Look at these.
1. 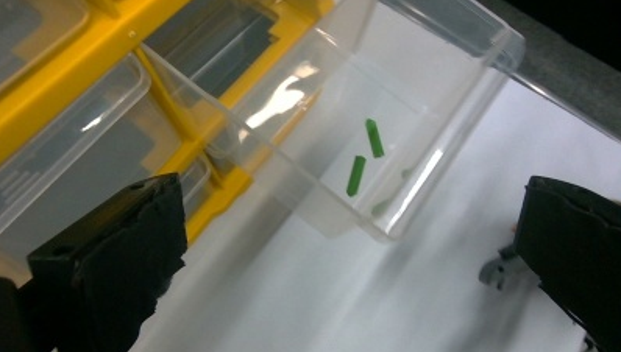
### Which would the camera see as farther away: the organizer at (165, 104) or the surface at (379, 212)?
the organizer at (165, 104)

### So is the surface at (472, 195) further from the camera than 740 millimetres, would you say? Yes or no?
no

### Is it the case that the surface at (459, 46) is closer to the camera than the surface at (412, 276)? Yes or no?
yes

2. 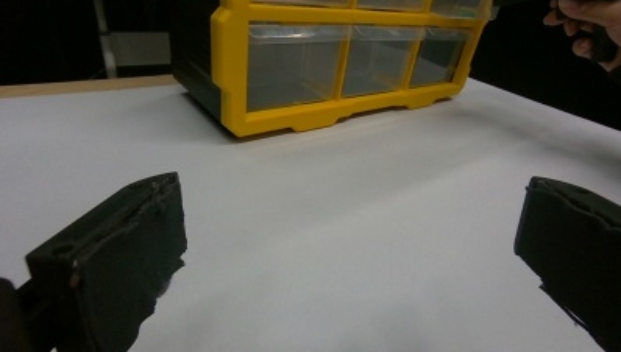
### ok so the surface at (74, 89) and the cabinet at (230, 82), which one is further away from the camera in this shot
the surface at (74, 89)

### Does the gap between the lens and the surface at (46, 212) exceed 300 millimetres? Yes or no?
no

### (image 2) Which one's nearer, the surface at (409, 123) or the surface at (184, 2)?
the surface at (184, 2)

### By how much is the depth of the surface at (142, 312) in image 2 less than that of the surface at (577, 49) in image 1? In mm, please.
972 millimetres

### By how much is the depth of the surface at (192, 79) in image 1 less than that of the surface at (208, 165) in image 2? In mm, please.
71 millimetres

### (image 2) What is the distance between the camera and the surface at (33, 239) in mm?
194 millimetres

